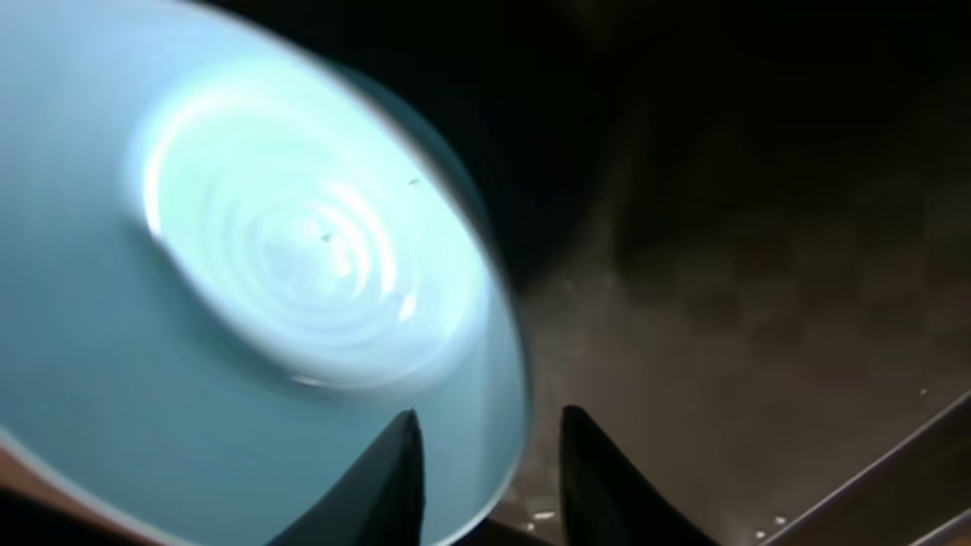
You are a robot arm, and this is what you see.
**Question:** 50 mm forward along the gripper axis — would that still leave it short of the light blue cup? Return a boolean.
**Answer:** False

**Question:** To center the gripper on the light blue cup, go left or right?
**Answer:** Left

